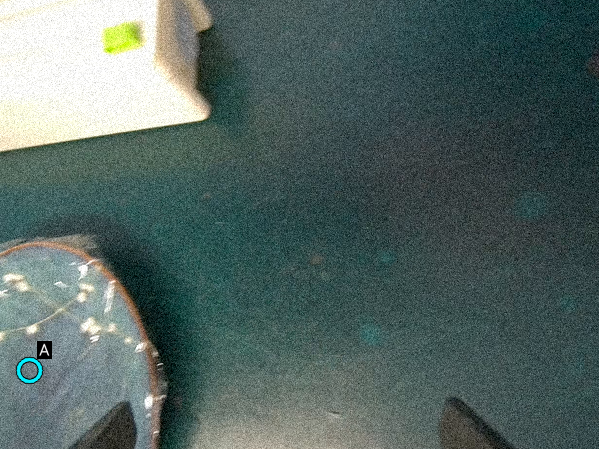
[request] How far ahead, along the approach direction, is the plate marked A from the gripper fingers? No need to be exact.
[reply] Moving straight along its axis, the tool tip reaches the level of the plate marked A after 13 cm.
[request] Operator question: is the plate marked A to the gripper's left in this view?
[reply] Yep
